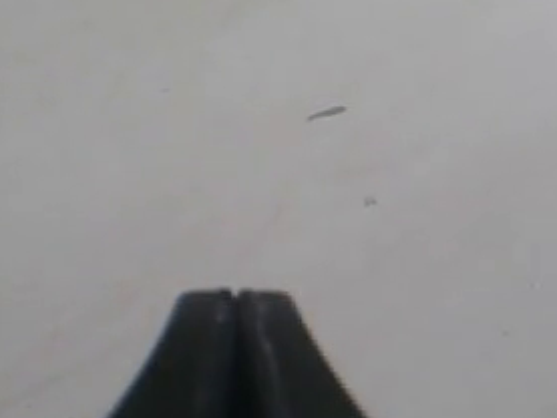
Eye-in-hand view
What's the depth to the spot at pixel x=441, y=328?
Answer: 33.4 cm
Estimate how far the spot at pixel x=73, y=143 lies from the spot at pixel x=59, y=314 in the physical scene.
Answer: 5.2 cm
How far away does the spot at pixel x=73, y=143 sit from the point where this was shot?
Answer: 30.5 cm
